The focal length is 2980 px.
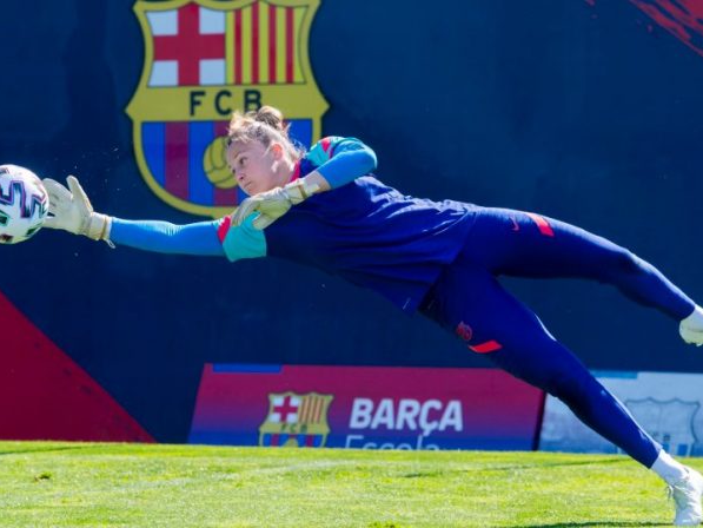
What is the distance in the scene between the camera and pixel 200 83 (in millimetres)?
18382

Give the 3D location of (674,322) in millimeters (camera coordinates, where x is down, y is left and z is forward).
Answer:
(338, -1868, 17252)

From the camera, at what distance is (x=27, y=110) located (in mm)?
18937

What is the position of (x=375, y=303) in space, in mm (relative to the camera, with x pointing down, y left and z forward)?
(240, -143, 18140)

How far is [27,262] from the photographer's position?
749 inches

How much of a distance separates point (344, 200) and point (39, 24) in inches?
350

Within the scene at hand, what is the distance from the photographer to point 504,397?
58.6 ft

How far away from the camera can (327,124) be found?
1805 cm

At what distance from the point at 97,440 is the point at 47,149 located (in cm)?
186

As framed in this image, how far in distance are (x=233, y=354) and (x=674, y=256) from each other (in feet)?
9.58

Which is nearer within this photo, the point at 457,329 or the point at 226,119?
the point at 457,329

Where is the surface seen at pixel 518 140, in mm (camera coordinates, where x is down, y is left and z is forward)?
(-731, -993, 17696)

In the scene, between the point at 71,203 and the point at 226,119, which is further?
the point at 226,119

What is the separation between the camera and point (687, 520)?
31.5 ft

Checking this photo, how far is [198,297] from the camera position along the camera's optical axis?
18601 millimetres

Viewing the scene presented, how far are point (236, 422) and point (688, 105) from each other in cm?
350

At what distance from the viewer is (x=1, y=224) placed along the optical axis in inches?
410

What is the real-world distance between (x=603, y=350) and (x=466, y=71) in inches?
72.6

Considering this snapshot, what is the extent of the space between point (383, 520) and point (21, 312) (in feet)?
30.4

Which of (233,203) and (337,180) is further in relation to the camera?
(233,203)

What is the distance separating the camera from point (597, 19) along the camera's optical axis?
1740 centimetres
